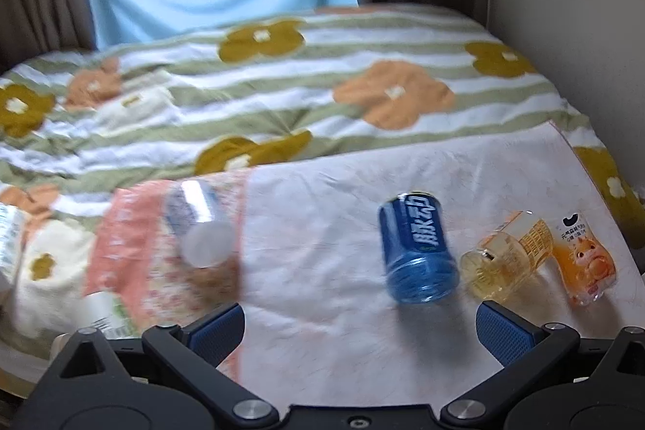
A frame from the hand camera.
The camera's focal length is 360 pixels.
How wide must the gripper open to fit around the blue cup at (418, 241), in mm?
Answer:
56 millimeters.
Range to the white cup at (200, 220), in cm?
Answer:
31.9 centimeters.
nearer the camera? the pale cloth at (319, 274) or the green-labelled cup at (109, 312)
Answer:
The green-labelled cup.
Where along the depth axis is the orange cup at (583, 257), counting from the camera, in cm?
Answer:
30.5 centimeters.
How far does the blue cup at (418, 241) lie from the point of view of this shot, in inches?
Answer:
11.9 inches.
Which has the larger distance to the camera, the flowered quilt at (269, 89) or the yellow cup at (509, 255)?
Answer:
The flowered quilt.
